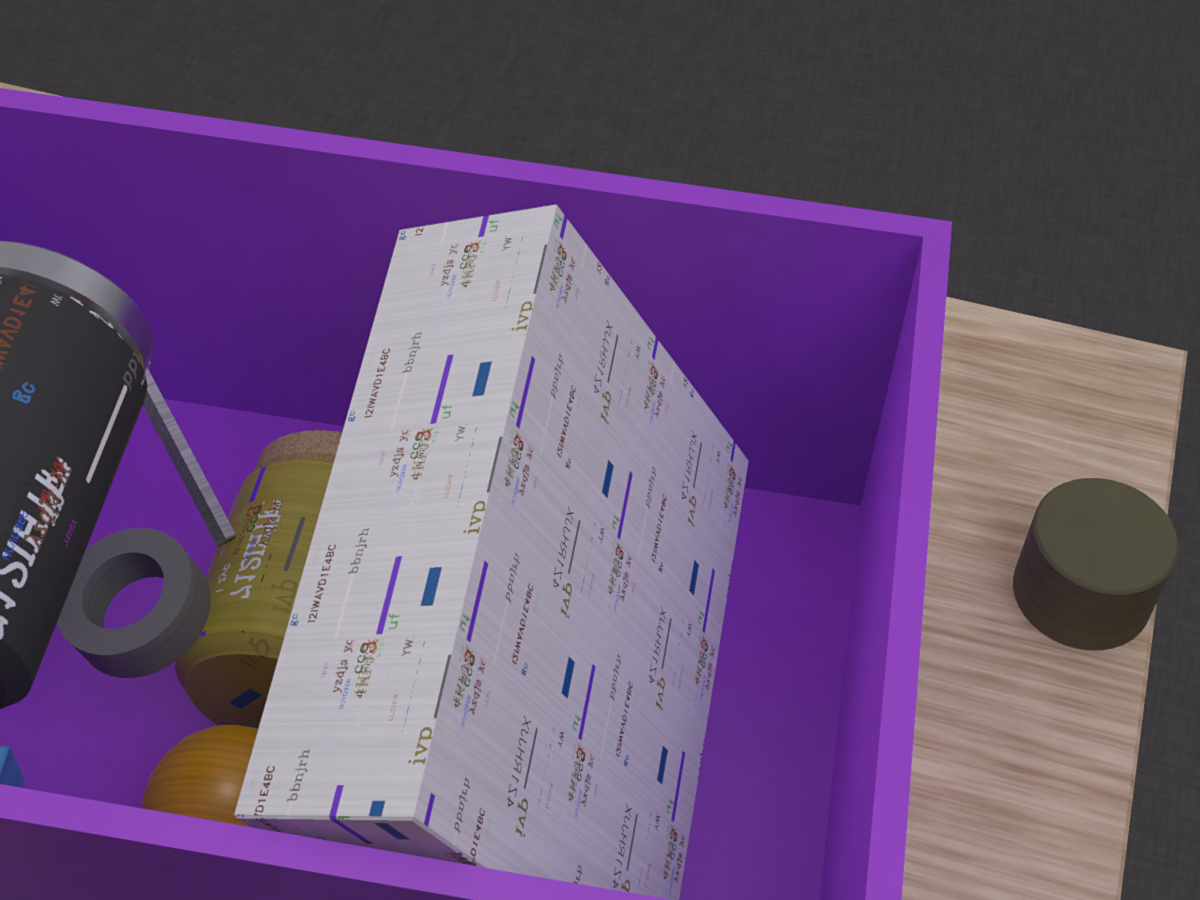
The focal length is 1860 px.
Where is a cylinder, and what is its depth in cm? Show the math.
Location: (1094, 563)
Opposite edges: (1056, 641), (1129, 486)
Size in pixels = sqrt((1129 - 1056)^2 + (641 - 486)^2) = 171 px
Real size ≈ 7.2 cm
Distance = focal length * real size / size in pixels = 1860 * 7.2 / 171 = 78.3 cm
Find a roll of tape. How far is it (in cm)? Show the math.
Location: (158, 627)
Opposite edges: (82, 655), (185, 551)
Size in pixels = sqrt((185 - 82)^2 + (655 - 551)^2) = 146 px
Real size ≈ 5.2 cm
Distance = focal length * real size / size in pixels = 1860 * 5.2 / 146 = 66.2 cm
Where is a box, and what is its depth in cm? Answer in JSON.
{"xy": [508, 577], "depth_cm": 56.2}
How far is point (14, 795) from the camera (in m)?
0.540
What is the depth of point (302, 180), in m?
0.727
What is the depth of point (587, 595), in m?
0.606
